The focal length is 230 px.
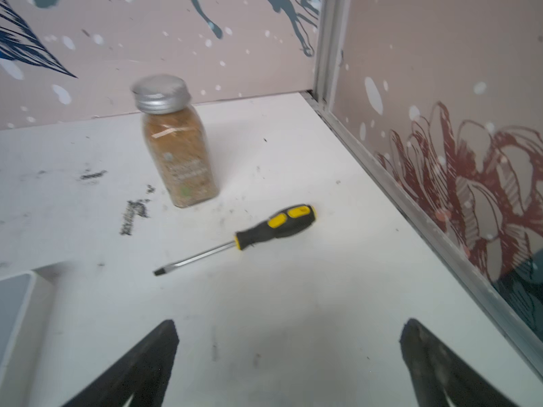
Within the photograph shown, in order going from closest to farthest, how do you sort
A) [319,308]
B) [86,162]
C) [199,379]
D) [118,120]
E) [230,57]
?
[199,379] → [319,308] → [86,162] → [118,120] → [230,57]

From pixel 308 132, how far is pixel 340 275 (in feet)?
0.761

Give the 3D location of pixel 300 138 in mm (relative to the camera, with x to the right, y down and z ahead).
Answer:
(47, -95, 354)

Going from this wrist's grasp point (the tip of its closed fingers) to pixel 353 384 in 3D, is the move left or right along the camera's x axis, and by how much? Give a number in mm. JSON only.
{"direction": "right", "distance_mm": 50}

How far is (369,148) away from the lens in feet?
1.299

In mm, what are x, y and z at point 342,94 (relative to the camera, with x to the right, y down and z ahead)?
(143, -203, 442)

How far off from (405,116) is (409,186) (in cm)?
9.4

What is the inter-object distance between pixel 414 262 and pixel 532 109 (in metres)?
0.158

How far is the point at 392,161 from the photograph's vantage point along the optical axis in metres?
0.349

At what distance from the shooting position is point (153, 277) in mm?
215

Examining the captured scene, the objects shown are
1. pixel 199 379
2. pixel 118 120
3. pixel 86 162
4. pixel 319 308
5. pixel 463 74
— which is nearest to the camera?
pixel 199 379

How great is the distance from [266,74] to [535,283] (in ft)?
1.583

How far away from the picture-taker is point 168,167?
224mm

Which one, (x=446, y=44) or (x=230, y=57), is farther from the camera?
(x=230, y=57)

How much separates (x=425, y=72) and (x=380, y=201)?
159 millimetres

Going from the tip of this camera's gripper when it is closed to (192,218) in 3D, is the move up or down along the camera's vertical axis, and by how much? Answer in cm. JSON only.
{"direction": "up", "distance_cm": 3.4}

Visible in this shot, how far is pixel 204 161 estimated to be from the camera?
9.30 inches

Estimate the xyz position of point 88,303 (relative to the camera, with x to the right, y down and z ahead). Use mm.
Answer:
(-147, 76, 201)

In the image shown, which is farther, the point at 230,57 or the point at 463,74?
the point at 230,57

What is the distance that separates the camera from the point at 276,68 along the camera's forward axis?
45.1cm

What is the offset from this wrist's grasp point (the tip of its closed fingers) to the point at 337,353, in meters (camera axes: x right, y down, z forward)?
(0.042, 0.057, 0.076)

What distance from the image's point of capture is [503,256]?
221 mm

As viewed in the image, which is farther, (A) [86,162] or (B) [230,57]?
(B) [230,57]

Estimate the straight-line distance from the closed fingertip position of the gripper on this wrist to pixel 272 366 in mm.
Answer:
95

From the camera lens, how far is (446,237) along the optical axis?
0.280 m

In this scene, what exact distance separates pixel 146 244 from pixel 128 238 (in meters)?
0.020

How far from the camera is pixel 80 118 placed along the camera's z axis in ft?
1.375
